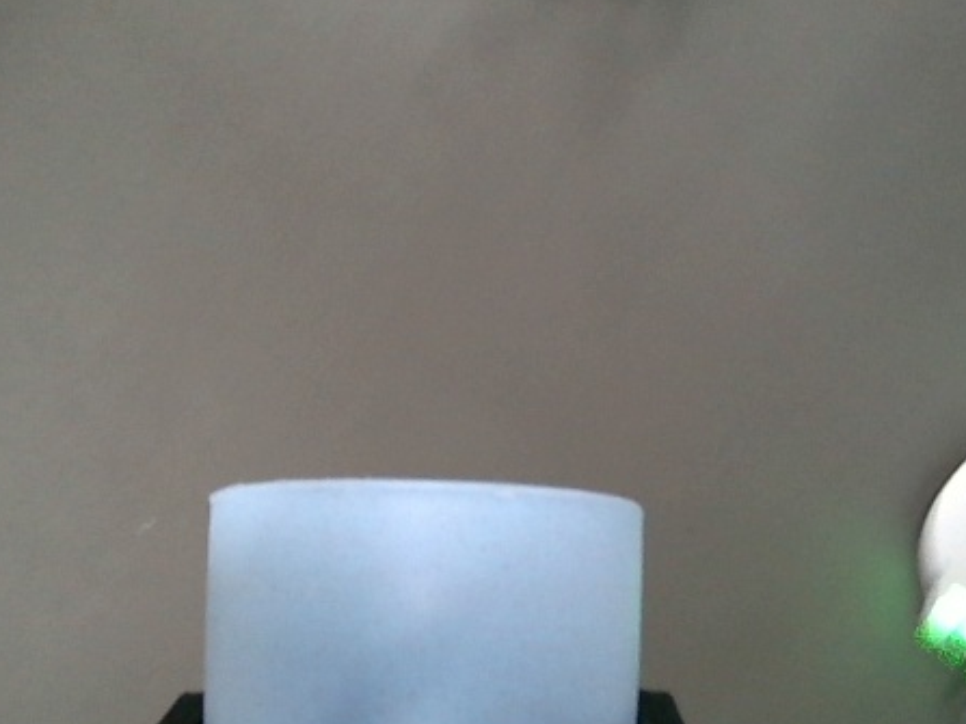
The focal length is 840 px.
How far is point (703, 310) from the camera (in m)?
0.555
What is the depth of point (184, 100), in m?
0.511
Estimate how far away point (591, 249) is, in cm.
54.3
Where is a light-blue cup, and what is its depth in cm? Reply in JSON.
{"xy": [422, 684], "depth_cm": 11.4}
